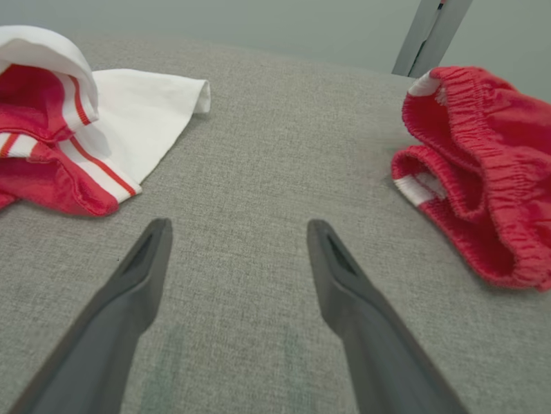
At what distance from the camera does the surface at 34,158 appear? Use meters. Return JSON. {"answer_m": 0.144}
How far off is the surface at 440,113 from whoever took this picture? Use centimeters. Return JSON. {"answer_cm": 20.2}
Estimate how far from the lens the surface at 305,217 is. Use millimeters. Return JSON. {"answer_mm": 188}
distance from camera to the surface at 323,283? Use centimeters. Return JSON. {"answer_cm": 9.0}
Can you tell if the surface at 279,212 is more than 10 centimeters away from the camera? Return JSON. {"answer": true}
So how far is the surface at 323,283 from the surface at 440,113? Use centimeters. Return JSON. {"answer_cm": 15.5}
